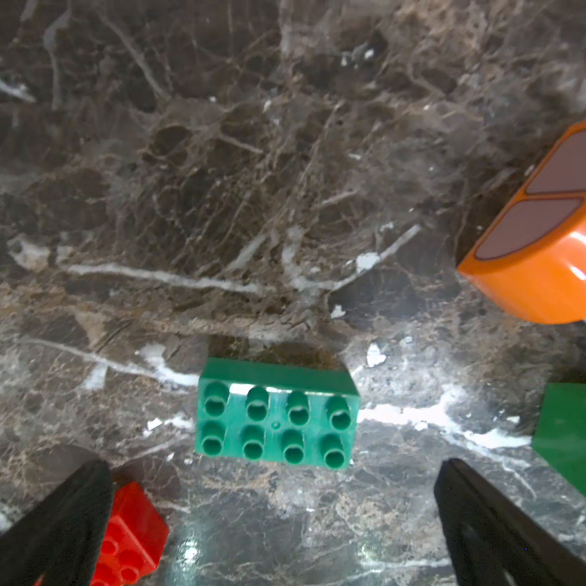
Q: Are you pointing at the small green brick near column 274, row 413 closely enough that the miss is under 3 centimetres?
A) No
B) Yes
A: B) Yes
Q: How much reach is still needed along the approach axis to get level with the small green brick near column 274, row 413?
A) 0.7 centimetres
B) 3.3 centimetres
C) 1.2 centimetres
D) 2.0 centimetres
A: B) 3.3 centimetres
